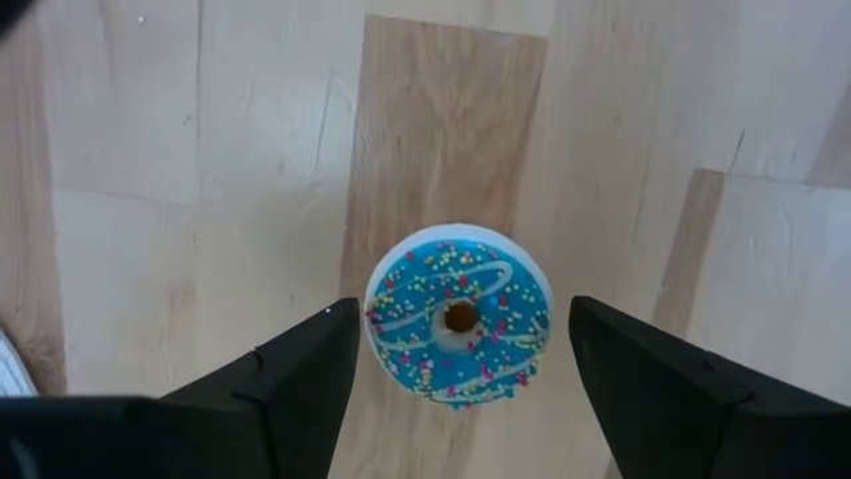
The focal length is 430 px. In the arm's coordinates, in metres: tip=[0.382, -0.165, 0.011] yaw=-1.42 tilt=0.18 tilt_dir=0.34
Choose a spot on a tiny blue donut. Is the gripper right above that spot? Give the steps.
Tiny blue donut: at (459, 297)
Spot straight below the gripper: (468, 319)
Offset right in the picture ≈ -0.003 m
Offset up in the picture ≈ 0.007 m
Picture right, in the arm's axes = (cos(yaw), sin(yaw)) = (cos(-1.42), sin(-1.42)) = (0.150, -0.989)
Picture up, in the arm's axes = (-sin(yaw), cos(yaw)) = (0.989, 0.150)
Move = offset right × picture right + offset up × picture up = -0.003 × (0.150, -0.989) + 0.007 × (0.989, 0.150) = (0.006, 0.004) m
Goal = tip + move = (0.382, -0.165) + (0.006, 0.004) = (0.388, -0.161) m
Length of the move = √(0.006² + 0.004²) = 0.007 m
Lined up (within 0.02 m)? 0.007 < 0.02, so yes
